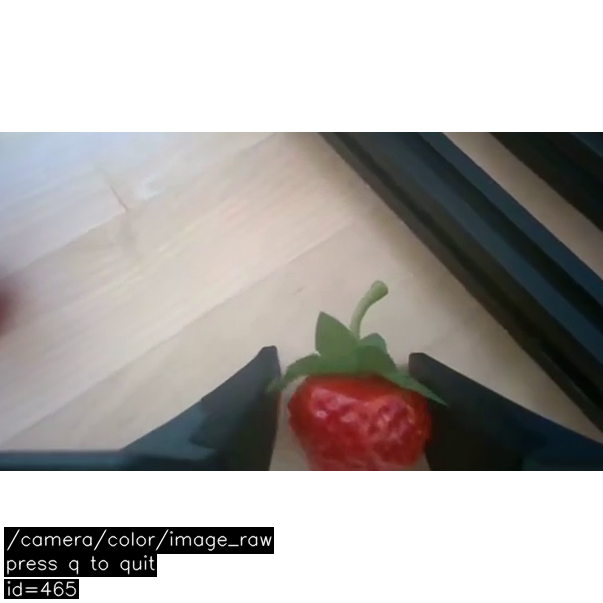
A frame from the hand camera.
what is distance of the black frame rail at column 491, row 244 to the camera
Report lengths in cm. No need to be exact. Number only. 11
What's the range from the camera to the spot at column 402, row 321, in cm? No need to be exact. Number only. 12
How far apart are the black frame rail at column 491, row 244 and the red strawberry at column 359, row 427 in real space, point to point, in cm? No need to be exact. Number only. 7
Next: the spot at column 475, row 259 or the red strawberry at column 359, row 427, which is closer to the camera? red strawberry at column 359, row 427
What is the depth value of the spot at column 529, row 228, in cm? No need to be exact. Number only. 11
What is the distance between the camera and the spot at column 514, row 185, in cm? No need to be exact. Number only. 14
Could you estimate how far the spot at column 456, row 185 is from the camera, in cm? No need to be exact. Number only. 12
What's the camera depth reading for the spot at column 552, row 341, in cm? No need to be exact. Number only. 11
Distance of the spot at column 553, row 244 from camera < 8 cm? no
